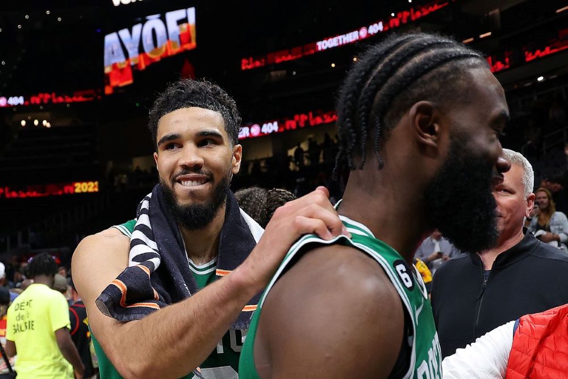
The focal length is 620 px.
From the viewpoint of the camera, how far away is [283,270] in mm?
1222

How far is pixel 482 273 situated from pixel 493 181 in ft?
6.29

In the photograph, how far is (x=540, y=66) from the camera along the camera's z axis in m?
18.0

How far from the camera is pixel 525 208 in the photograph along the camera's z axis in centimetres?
309

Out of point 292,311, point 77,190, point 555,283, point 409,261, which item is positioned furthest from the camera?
point 77,190

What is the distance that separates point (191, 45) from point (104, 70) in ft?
14.2

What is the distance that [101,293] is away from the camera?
177cm

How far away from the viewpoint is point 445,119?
4.20 feet

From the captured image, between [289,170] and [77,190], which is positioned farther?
[77,190]

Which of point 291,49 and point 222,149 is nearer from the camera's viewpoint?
point 222,149

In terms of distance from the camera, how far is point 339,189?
1548 centimetres

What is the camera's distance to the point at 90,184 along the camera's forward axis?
90.7 ft

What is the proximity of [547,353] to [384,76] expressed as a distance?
4.14 ft

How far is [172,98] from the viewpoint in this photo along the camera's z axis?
240 centimetres

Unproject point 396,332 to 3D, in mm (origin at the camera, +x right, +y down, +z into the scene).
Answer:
(198, 252, 1093)

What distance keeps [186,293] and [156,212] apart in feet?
1.25

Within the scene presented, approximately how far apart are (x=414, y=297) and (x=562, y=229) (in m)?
5.93

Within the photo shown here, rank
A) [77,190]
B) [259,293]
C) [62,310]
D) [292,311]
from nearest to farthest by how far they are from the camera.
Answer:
[292,311]
[259,293]
[62,310]
[77,190]

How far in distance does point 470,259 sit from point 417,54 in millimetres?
2126

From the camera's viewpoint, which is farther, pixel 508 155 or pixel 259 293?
pixel 508 155

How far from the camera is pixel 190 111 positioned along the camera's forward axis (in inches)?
92.6

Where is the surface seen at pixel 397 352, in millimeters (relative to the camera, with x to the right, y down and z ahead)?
(201, 288, 1101)

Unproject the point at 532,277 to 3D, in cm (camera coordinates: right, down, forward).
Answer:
(118, 41, 294)
